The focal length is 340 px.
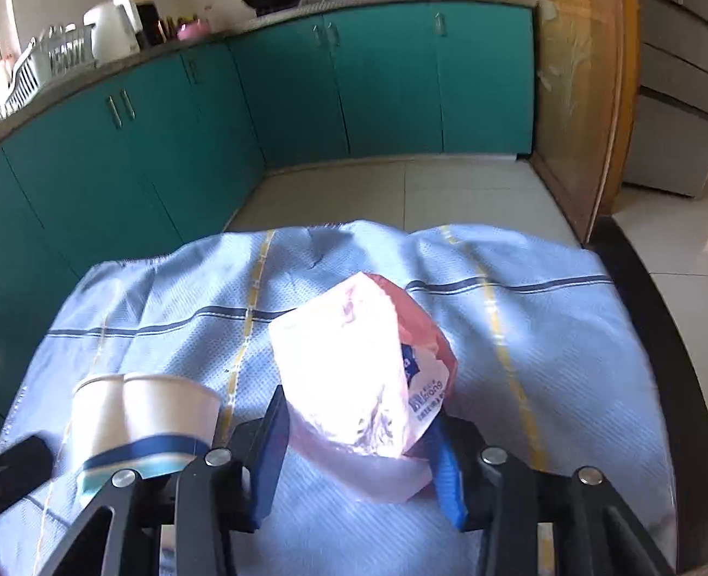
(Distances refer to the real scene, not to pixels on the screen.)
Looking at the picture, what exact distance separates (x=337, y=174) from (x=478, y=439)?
4.970ft

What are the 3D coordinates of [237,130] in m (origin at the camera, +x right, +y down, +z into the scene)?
(-0.508, -0.693, 1.285)

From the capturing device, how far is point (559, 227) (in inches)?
39.33

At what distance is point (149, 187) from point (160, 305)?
0.793 meters

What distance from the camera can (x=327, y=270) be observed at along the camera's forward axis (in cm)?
24.1

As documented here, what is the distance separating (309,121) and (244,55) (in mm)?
455

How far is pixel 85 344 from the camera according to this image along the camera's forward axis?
9.18 inches

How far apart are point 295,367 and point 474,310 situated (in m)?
0.118

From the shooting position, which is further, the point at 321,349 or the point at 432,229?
the point at 432,229

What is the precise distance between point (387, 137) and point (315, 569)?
1543 millimetres

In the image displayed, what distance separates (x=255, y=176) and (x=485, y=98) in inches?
43.04

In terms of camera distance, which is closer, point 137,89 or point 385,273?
point 385,273

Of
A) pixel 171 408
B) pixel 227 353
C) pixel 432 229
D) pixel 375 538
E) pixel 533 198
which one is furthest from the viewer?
pixel 533 198

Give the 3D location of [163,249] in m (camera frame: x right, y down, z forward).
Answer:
(-0.578, -0.125, 0.899)

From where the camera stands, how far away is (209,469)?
0.221ft

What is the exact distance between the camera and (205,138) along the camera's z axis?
3.534 feet

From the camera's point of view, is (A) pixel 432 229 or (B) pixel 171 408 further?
(A) pixel 432 229

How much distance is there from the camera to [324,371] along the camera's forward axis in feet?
0.346

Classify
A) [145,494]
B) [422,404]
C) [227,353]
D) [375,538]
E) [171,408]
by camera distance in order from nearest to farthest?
[145,494] → [422,404] → [375,538] → [171,408] → [227,353]

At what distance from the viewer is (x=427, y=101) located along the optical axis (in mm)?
1258

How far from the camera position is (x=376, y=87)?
4.081 feet

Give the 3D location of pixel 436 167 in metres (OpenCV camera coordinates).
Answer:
(0.364, -0.539, 1.397)

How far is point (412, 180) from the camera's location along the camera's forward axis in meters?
1.341
